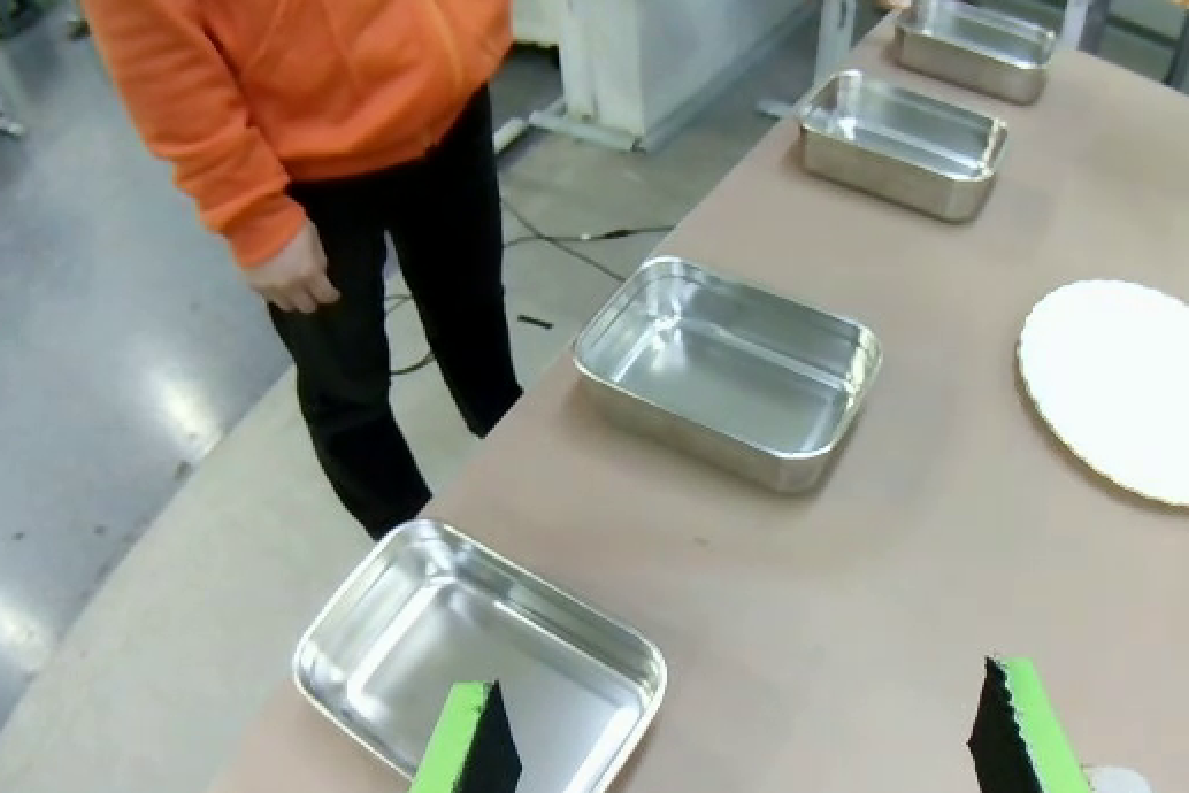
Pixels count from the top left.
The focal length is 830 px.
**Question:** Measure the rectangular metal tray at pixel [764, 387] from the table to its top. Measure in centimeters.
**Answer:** Its top is 5.1 centimetres up.

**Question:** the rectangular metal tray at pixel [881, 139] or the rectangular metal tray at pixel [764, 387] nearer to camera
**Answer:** The rectangular metal tray at pixel [764, 387], by the look of it.

